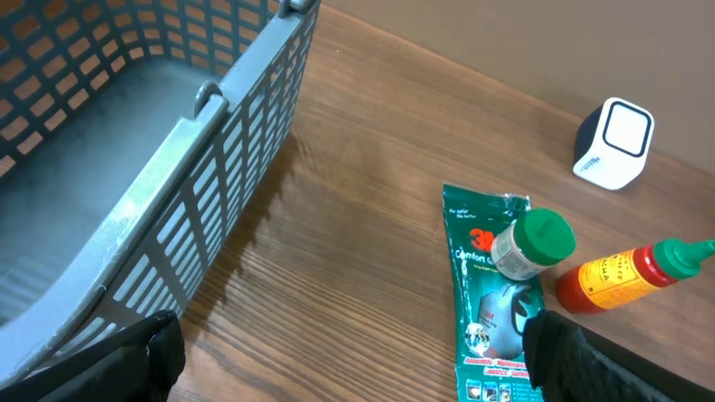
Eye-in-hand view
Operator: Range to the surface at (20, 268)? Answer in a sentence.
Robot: The surface at (20, 268) appears at a camera distance of 36 cm.
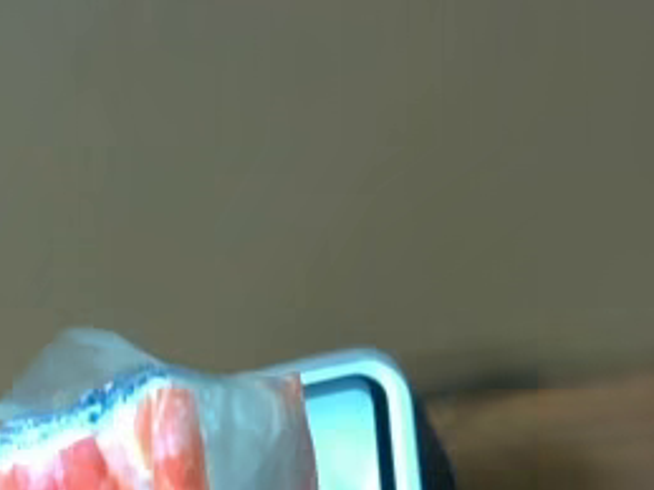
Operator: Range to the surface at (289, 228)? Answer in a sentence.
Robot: The surface at (289, 228) appears at a camera distance of 36 cm.
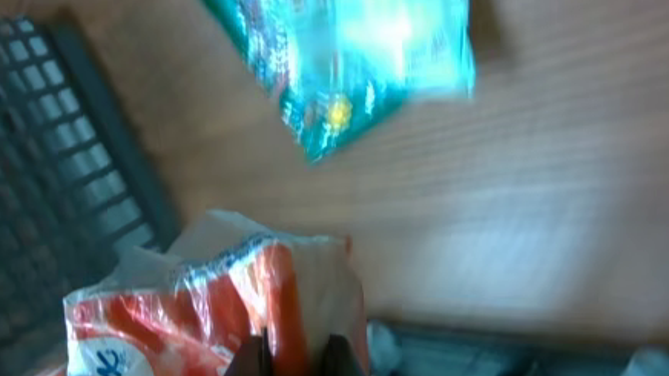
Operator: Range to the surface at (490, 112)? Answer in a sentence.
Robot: The surface at (490, 112) appears at a camera distance of 29 cm.
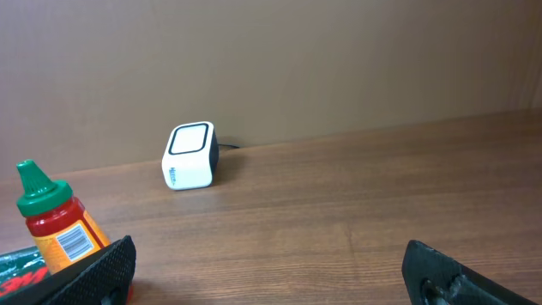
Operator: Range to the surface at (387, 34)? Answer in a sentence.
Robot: The surface at (387, 34) appears at a camera distance of 53 cm.
